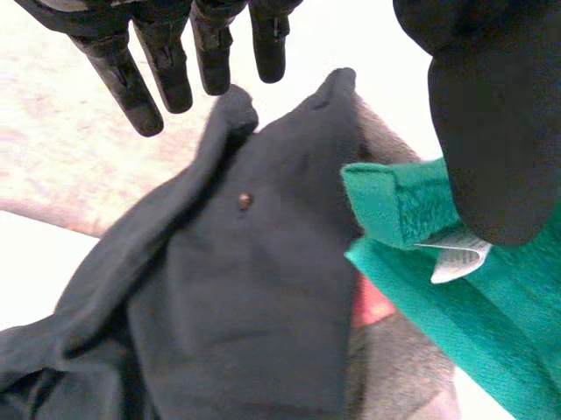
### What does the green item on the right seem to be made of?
It seems to be made of a soft, fuzzy fabric like terry cloth.

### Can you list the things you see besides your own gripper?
Dark garment, green cloth with a white tag, something red, speckled surface

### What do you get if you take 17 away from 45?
Taking 17 away from 45 leaves 28.

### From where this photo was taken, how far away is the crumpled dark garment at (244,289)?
Approximately 21.9 centimeters

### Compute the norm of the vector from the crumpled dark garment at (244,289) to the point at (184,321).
Approximately 4.7 centimeters

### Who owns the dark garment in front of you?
I can't tell from the photo.

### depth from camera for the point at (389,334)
Approximately 19.7 centimeters

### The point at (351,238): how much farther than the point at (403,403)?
Approximately 3.1 centimeters

